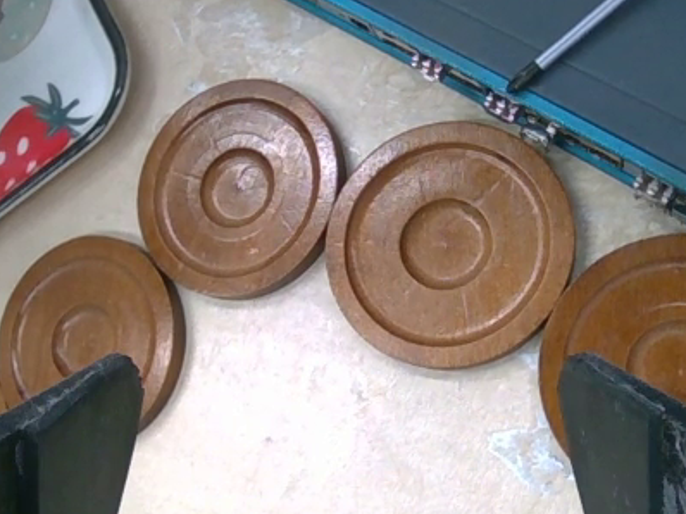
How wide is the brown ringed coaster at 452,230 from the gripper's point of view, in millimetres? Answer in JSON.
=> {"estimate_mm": 107}
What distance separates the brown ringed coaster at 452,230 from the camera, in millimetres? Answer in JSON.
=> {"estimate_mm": 330}
